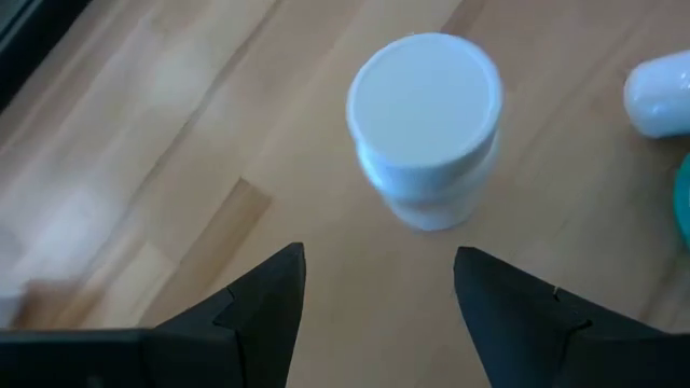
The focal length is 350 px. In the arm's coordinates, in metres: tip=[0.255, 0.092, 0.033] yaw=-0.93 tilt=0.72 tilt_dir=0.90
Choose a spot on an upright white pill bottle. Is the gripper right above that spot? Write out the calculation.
Upright white pill bottle: at (425, 123)
Going straight down, the gripper lands at: (391, 272)
Offset right in the image ≈ 0.016 m
Offset up in the image ≈ 0.023 m
Image right, in the arm's axes = (cos(yaw), sin(yaw)) = (cos(-0.93), sin(-0.93)) = (0.598, -0.802)
Image up, in the arm's axes = (-sin(yaw), cos(yaw)) = (0.802, 0.598)
Move = offset right × image right + offset up × image up = 0.016 × (0.598, -0.802) + 0.023 × (0.802, 0.598) = (0.028, 0.001) m
Target = tip + move = (0.255, 0.092) + (0.028, 0.001) = (0.283, 0.093) m
Distance to move = √(0.028² + 0.001²) = 0.028 m
Lined up (within 0.02 m)? 0.028 ≥ 0.02, so no
